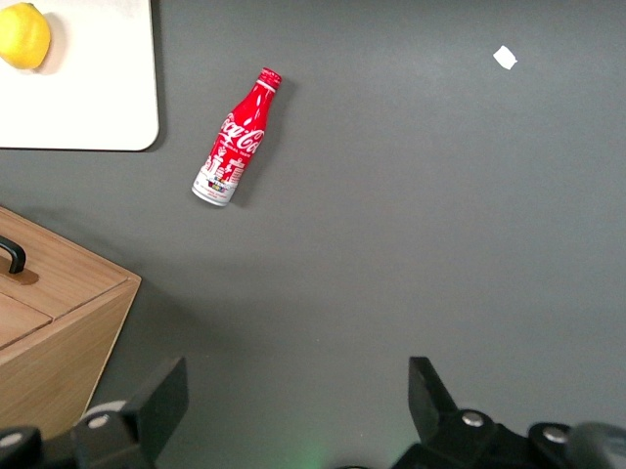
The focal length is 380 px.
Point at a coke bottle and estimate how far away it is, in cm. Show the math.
Position in the image: (242, 132)
Edges: (207, 200), (272, 71)
Size in pixels = √((272 − 207)² + (200 − 71)²) = 144 px
Physical size ≈ 18.5 cm
Distance = focal length × physical size / size in pixels = 380 × 18.5 / 144 = 48.8 cm
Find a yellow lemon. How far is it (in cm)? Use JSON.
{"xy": [24, 29], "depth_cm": 47.2}
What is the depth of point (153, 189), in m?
0.55
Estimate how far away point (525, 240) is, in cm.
53.8
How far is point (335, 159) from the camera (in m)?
0.53
